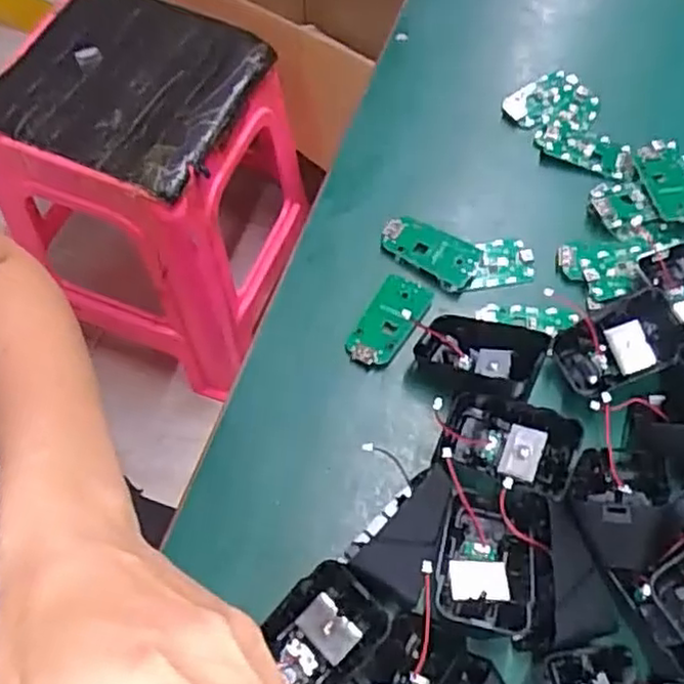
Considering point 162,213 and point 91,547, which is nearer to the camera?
point 91,547

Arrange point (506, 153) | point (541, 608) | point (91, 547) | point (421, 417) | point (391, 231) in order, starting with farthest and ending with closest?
point (506, 153), point (391, 231), point (421, 417), point (541, 608), point (91, 547)

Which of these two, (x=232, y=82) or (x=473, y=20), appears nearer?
(x=473, y=20)

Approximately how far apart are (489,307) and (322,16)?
3.874ft

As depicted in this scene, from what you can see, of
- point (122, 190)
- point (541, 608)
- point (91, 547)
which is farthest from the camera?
point (122, 190)

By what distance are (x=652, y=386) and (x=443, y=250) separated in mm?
146

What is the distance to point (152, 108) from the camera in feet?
2.828

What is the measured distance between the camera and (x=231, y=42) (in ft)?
2.845

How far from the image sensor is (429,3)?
548 mm

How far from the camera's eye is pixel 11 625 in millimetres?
208

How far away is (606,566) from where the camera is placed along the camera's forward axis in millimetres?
341

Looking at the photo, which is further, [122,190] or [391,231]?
[122,190]

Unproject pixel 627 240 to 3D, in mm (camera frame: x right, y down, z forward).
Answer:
(185, -66, 460)

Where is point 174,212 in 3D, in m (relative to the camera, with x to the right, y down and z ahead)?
(-0.194, -0.150, 0.820)

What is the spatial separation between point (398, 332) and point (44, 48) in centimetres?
71.0

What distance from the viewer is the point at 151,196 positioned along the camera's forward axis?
0.807 metres

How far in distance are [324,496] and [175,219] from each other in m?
0.536

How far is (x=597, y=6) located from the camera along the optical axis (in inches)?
23.65

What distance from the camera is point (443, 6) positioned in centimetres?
54.4

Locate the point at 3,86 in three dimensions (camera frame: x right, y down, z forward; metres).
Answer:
(-0.401, -0.303, 0.838)

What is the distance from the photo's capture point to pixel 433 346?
412 mm

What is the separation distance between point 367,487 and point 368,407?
1.91 inches

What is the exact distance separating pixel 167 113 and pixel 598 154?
1.805 feet
